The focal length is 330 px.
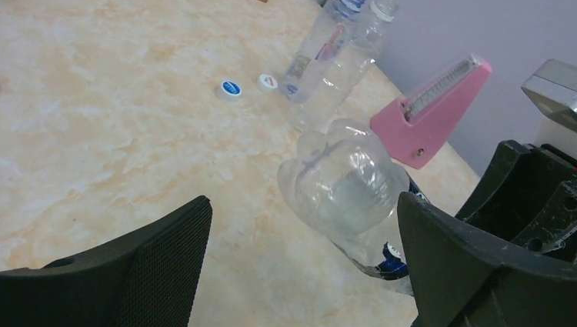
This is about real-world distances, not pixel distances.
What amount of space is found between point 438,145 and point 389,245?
0.429 m

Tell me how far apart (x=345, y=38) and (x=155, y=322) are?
396 millimetres

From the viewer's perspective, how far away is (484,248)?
0.281 ft

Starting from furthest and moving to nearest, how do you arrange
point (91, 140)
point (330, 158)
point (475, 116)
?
point (475, 116) > point (91, 140) > point (330, 158)

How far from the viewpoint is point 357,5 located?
428 millimetres

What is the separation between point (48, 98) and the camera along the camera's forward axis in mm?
327

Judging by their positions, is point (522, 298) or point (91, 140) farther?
point (91, 140)

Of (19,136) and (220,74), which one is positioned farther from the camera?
(220,74)

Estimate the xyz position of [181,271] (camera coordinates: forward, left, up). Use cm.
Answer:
(11.2, 3.5, -3.5)

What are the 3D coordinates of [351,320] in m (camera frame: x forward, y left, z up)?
(0.334, -0.064, -0.158)

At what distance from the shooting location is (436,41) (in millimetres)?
753

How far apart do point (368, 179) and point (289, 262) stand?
0.197 m

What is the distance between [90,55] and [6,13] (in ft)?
0.283

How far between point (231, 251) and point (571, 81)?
0.942ft

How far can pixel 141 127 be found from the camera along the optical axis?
35.9cm

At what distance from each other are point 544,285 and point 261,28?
2.134 ft

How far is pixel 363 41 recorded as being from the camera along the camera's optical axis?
39.3 cm

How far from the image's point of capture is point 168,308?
0.102m

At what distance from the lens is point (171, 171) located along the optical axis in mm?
342

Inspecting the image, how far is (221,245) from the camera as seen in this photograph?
12.51 inches

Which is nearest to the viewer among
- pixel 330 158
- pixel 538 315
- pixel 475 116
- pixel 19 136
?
pixel 538 315

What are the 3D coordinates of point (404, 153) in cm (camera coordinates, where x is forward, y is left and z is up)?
(56.4, -20.0, 1.7)
